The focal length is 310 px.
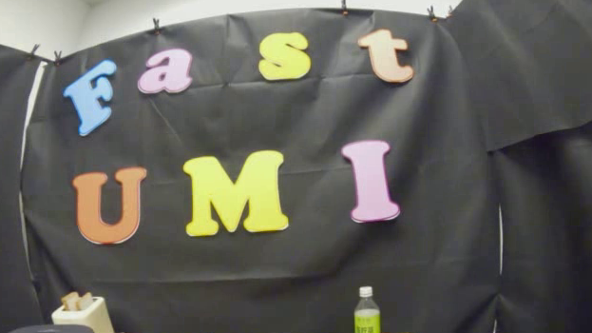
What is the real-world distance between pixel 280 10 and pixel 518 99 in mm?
1046

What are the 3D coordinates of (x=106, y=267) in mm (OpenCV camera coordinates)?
(-722, 396, 930)

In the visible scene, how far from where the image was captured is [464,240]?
2.998 feet

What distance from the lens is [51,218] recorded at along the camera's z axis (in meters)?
0.924

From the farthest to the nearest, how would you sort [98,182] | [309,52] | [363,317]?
1. [309,52]
2. [98,182]
3. [363,317]

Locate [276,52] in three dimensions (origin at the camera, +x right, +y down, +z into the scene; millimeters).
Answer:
(-74, -537, 1180)

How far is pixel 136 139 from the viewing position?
1080mm

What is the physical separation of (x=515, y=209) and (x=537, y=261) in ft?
0.707

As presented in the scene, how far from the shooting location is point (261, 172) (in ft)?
3.459

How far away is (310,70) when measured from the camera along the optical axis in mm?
1153

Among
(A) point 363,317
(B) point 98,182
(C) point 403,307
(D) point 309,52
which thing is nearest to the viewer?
(A) point 363,317

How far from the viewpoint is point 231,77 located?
114.5 centimetres

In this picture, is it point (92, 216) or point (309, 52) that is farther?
point (309, 52)

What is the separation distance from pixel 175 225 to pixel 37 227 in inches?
25.25

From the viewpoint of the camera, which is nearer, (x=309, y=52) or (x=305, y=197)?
(x=305, y=197)

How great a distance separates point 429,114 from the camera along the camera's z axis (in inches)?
41.77

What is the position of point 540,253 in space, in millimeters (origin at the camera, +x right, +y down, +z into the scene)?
(780, 258, 698)

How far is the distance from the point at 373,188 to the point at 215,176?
0.551 m

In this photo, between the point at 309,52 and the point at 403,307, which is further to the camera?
the point at 309,52

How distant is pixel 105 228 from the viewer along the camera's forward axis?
969 millimetres

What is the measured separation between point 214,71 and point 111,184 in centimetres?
63.7

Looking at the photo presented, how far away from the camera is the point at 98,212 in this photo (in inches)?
38.64

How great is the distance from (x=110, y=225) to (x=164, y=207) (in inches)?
9.54
